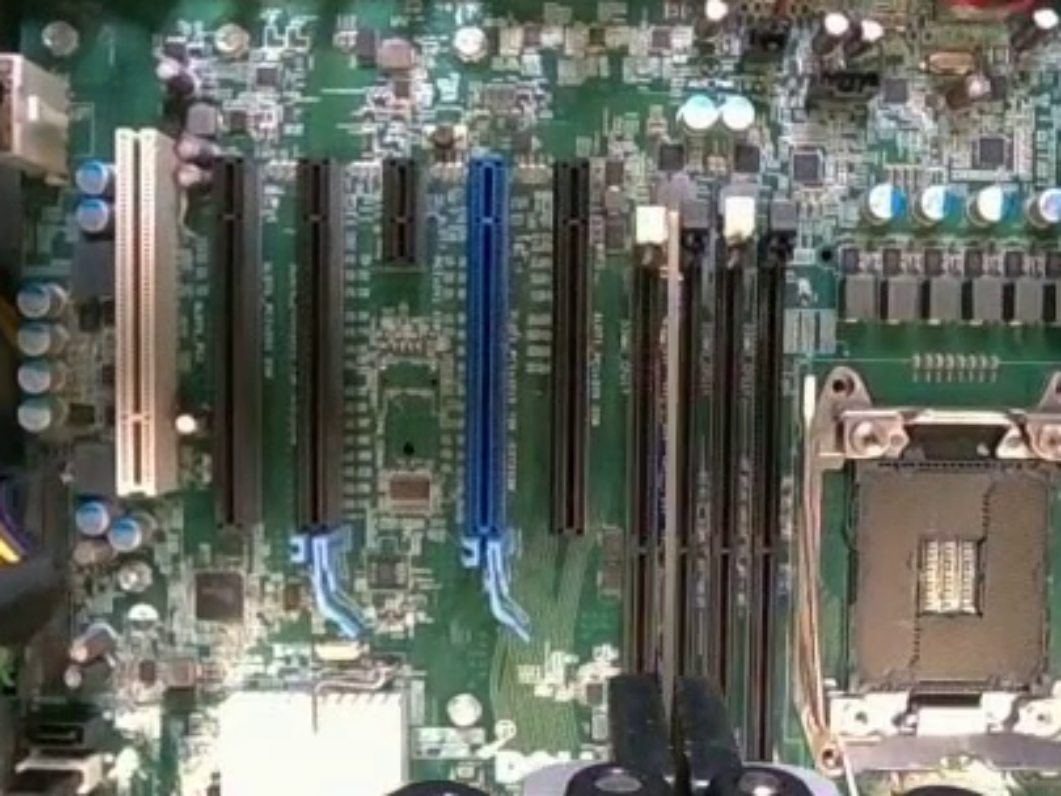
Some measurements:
I want to know how far the empty processor socket near column 949, row 585 is from the camera. (in cm)
Answer:
25.6 centimeters.
What would you say the width of the empty processor socket near column 949, row 585 is, in cm?
Answer:
4.9 centimeters.
